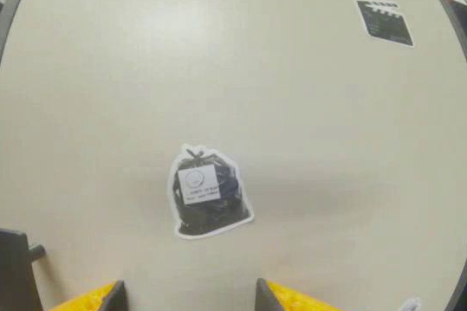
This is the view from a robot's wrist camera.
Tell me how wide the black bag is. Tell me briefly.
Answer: 0.037 meters
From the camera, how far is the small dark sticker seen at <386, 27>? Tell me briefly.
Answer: Approximately 0.156 meters.
